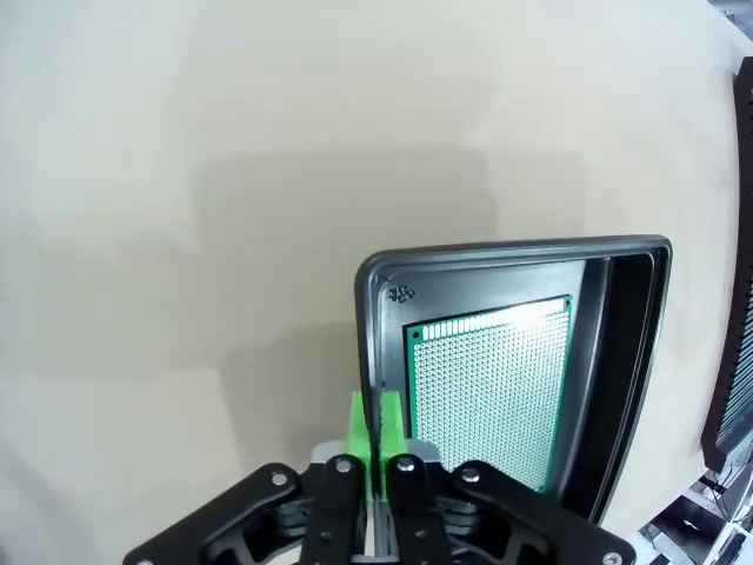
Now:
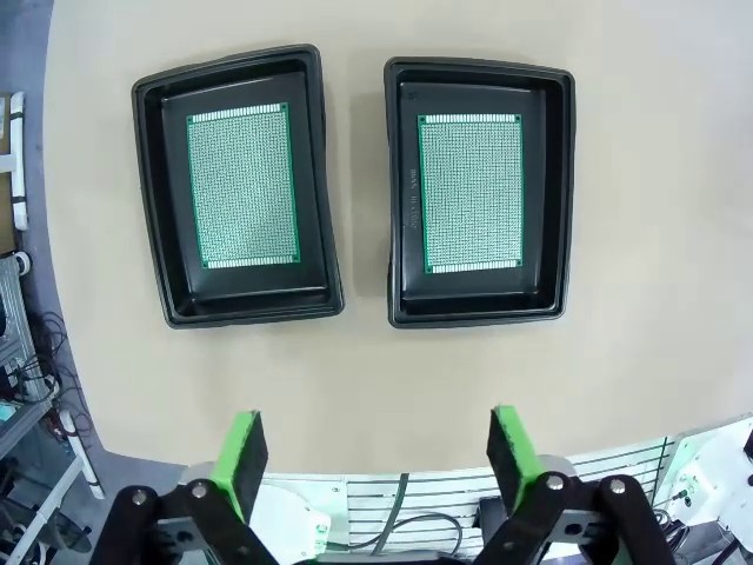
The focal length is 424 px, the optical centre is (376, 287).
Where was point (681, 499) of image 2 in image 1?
out of view
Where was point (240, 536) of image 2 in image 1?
on the gripper
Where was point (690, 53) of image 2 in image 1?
[490, 130]
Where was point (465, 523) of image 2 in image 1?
out of view
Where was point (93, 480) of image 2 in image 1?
out of view
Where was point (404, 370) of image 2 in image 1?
out of view
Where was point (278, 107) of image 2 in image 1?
out of view
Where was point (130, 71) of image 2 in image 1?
out of view
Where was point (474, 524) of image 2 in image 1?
out of view
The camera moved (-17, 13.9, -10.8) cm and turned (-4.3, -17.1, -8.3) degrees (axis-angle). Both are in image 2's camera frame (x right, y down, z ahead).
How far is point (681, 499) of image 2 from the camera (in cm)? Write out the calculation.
Same point in image 1: out of view, so can't triangulate
Estimated depth ~ 57.4 cm
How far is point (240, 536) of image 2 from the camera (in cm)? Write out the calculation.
Same point in image 1: it moves with the camera, so can't triangulate
Estimated depth ~ 8.2 cm
